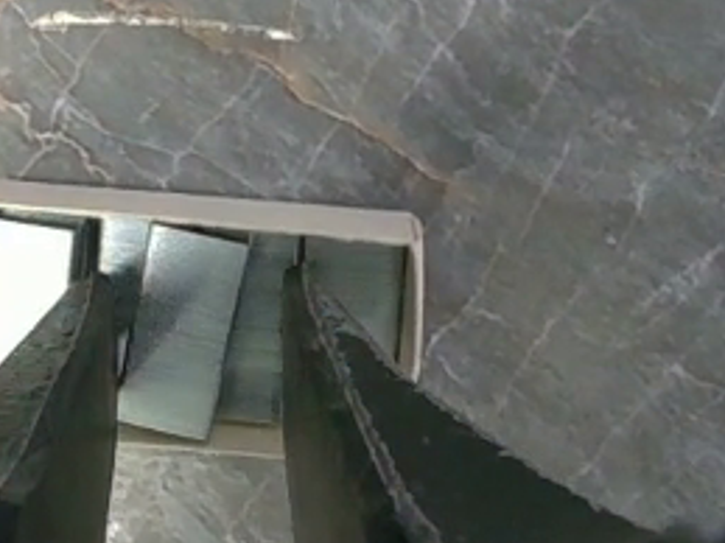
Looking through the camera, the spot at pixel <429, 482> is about 8.8 centimetres away.
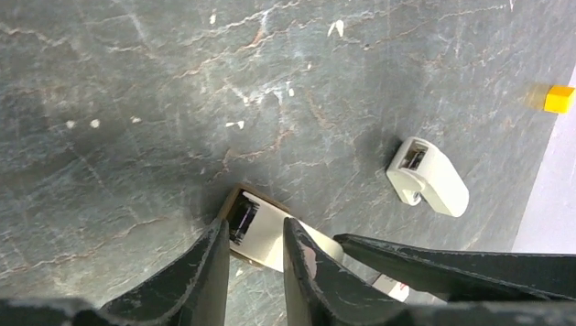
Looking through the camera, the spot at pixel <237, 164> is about 17.0 centimetres away.
